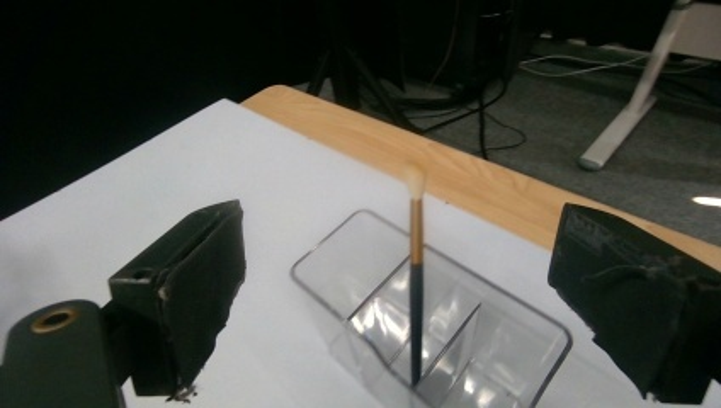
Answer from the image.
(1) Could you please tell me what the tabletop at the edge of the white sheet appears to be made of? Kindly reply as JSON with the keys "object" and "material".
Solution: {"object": "tabletop", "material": "wood or wood-effect laminate"}
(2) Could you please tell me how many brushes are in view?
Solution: There is one brush in view.
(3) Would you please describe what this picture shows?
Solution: A brush stands upright in a clear, divided container on a white-covered table, between the two dark jaws of a gripper.
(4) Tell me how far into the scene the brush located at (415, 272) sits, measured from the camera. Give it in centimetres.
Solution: From where the picture was taken, the brush located at (415, 272) is about 19.6 cm away.
